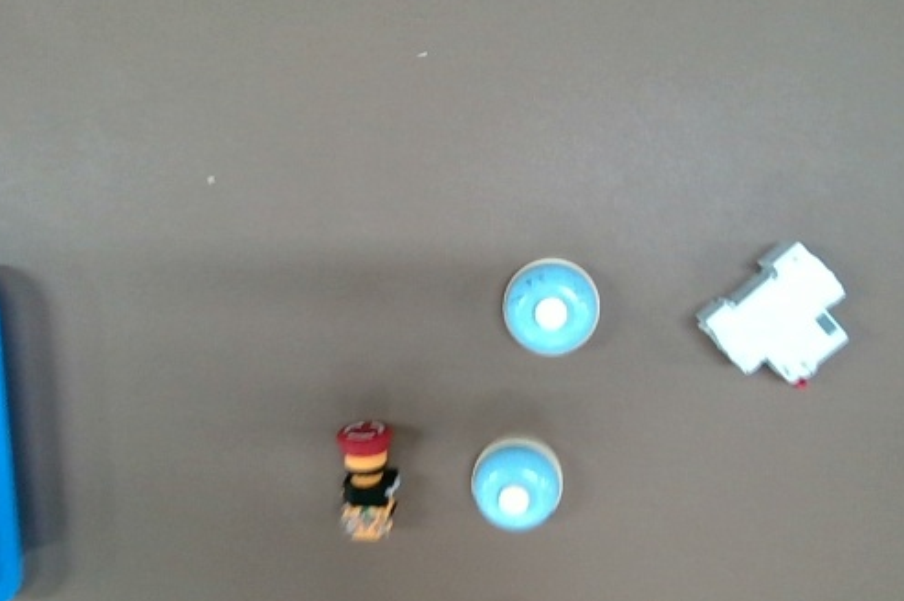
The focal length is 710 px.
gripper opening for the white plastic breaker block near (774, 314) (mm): 80
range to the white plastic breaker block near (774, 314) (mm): 435
